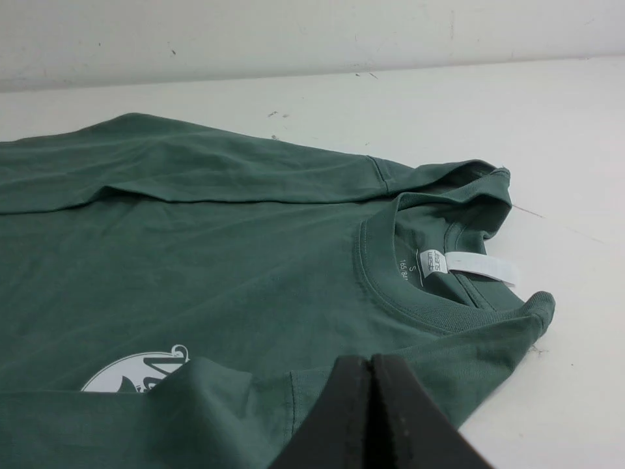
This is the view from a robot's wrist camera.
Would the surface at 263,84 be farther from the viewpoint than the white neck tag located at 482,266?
yes

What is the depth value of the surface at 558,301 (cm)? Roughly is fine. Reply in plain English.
The camera depth at the surface at 558,301 is 36cm.

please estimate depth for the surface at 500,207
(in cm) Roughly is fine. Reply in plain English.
The surface at 500,207 sits 40cm from the camera.

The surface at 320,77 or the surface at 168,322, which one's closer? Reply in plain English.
Looking at the surface at 168,322 and the surface at 320,77, the camera sits closer to the surface at 168,322.

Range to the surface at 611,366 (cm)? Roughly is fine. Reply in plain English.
The distance between the lens and the surface at 611,366 is 31cm.

